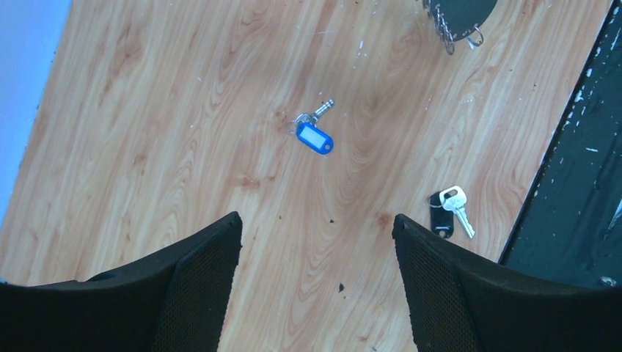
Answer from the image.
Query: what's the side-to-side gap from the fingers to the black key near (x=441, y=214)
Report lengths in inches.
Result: right: 4.9 inches
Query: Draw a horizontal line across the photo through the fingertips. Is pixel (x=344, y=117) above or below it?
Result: above
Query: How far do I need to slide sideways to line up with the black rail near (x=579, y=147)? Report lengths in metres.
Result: right: 0.240 metres
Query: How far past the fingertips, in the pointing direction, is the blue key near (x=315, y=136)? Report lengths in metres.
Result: around 0.189 metres
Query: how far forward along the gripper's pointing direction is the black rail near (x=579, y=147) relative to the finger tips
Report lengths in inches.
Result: around 5.1 inches
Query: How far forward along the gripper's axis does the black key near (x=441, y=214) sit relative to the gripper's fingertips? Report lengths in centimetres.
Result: around 9.8 centimetres
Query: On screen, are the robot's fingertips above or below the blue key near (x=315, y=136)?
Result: below
